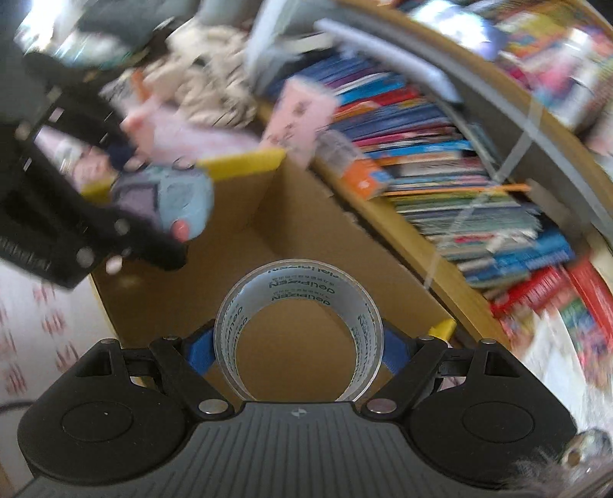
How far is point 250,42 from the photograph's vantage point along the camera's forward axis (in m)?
0.449

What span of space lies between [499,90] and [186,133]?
1.679ft

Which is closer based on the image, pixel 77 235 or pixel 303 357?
pixel 77 235

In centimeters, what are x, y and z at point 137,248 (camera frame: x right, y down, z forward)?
(-7.5, -0.3, 12.0)

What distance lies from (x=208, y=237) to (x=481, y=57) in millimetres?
409

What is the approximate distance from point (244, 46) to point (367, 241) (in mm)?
509

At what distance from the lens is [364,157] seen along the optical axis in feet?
1.520

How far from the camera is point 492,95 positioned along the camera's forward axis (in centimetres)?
31.1

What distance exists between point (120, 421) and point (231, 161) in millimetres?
237

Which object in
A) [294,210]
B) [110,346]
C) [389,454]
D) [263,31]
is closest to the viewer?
[389,454]

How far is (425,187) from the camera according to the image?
1.380 ft

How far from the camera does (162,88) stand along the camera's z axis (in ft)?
1.474

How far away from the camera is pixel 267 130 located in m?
0.401

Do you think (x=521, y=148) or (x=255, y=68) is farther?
(x=255, y=68)

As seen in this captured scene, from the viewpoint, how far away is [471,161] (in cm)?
35.9

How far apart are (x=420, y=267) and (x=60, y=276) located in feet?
1.378

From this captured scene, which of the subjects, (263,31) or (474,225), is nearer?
(474,225)

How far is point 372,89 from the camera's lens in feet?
1.391

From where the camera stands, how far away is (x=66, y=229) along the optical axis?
0.249ft

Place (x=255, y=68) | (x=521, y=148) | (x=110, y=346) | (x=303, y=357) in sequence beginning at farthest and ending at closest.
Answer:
(x=255, y=68) > (x=521, y=148) > (x=303, y=357) > (x=110, y=346)

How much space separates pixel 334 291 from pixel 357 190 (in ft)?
1.111

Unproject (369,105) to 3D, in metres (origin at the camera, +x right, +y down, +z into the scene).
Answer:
(0.126, -0.261, 0.437)

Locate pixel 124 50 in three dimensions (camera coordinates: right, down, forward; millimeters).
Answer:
(-422, -501, 464)
